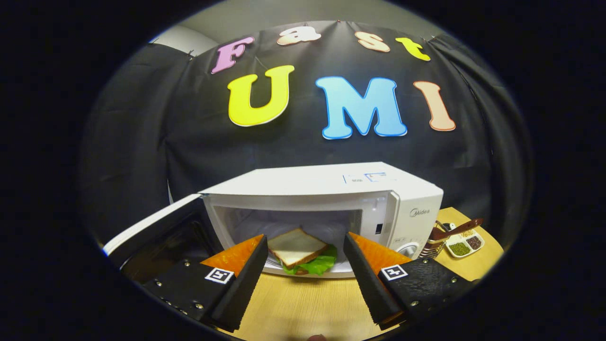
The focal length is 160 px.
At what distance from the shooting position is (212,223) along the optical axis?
232mm

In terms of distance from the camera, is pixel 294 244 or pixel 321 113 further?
pixel 321 113

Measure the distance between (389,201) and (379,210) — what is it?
21 millimetres

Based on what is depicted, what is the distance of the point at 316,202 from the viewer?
18.8 cm

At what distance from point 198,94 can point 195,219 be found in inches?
33.68

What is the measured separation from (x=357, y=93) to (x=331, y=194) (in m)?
0.537

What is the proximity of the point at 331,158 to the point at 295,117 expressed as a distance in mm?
229

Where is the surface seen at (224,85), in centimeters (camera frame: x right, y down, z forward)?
(-40.6, -50.9, 57.4)

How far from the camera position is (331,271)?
9.21 inches

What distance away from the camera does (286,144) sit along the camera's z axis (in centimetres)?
57.2

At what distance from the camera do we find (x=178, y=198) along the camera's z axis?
2.353 feet

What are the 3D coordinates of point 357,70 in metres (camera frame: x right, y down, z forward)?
(0.231, -0.510, 0.485)

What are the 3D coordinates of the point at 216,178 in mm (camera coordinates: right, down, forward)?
(-424, 26, 645)

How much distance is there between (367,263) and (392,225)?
0.356 feet

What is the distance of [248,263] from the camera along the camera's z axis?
90mm

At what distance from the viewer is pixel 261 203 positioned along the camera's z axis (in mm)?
208

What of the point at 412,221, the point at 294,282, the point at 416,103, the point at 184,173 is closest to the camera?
the point at 412,221

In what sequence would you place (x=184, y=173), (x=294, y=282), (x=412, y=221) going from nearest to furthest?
(x=412, y=221)
(x=294, y=282)
(x=184, y=173)

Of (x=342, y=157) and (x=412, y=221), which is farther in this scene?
(x=342, y=157)

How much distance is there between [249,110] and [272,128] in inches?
5.55

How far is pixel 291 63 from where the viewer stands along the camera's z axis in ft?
1.712

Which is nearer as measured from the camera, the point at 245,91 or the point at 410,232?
the point at 410,232

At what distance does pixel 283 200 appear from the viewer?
0.645 feet
